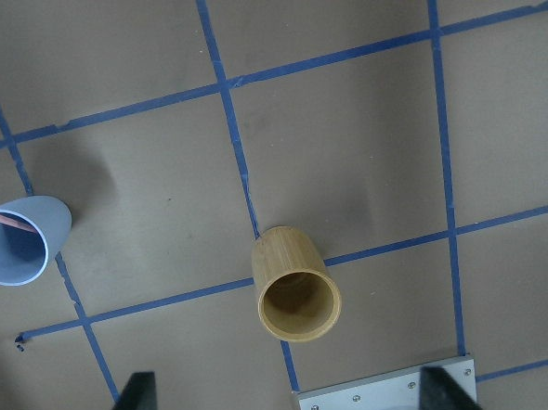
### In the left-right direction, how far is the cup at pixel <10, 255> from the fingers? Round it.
My estimate is 0.27m left.

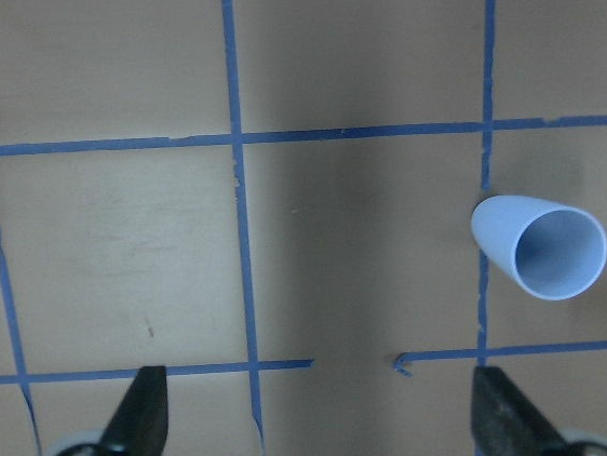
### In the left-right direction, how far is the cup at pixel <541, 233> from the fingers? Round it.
My estimate is 0.23m right.

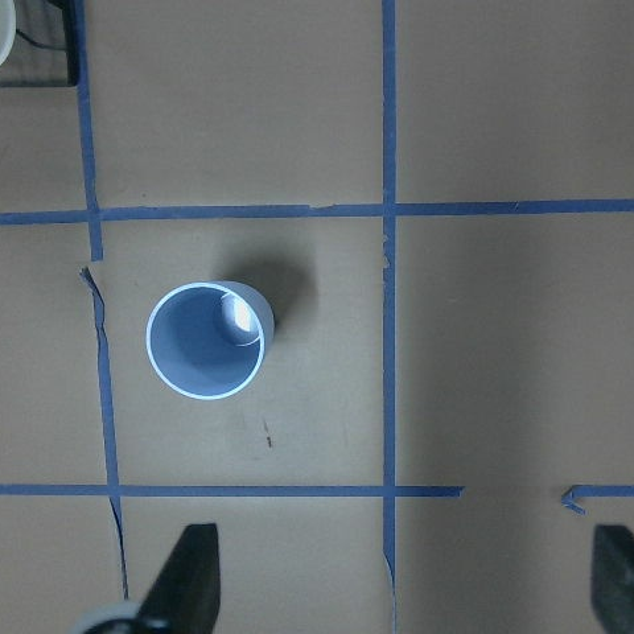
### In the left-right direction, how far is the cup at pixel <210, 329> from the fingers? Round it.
My estimate is 0.13m left.

